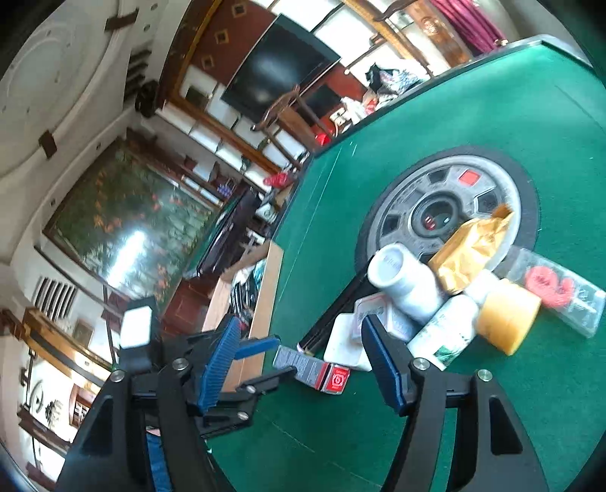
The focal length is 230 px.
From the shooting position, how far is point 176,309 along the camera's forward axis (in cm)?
267.1

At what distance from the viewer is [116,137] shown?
2.39 meters

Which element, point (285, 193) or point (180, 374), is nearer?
point (180, 374)

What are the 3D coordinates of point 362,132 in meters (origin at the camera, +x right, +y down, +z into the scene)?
(0.166, -0.332, 0.543)

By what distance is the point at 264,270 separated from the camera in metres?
0.42

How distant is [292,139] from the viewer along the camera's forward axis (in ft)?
8.30

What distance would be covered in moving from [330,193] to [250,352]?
14.21 inches

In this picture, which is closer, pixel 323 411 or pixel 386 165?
pixel 323 411

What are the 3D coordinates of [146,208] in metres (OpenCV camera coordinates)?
(-2.168, -0.696, 2.738)

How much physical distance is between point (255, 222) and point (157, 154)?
200.3cm

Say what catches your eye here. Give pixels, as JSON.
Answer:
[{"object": "amber cap", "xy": [508, 322]}]

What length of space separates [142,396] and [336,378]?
179 mm

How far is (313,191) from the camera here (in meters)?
0.57

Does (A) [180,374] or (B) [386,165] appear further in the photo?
(B) [386,165]

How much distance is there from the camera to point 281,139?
257.3 cm

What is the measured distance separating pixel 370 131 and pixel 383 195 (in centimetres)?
29.1

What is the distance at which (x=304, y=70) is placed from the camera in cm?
159.8

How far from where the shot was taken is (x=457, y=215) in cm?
20.2
